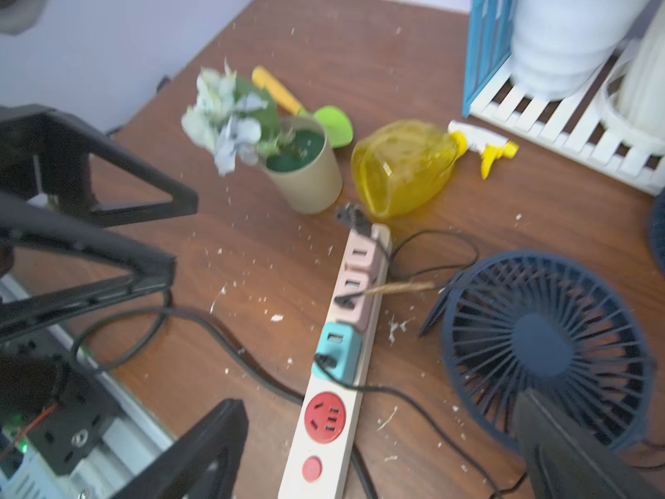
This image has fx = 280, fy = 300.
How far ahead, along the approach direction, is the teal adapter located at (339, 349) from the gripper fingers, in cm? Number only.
9.7
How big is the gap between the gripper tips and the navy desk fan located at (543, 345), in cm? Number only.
13.8
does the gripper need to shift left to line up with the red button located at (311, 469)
Yes
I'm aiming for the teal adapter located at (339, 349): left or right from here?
left
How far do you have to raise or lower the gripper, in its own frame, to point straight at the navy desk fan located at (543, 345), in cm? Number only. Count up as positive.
-4.3
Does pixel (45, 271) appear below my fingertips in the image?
No
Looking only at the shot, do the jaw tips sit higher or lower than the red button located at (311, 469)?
Higher
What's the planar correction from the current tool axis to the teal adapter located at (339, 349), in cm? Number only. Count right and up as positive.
(-2.7, -7.1)
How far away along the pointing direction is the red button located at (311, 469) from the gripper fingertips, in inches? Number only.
2.5
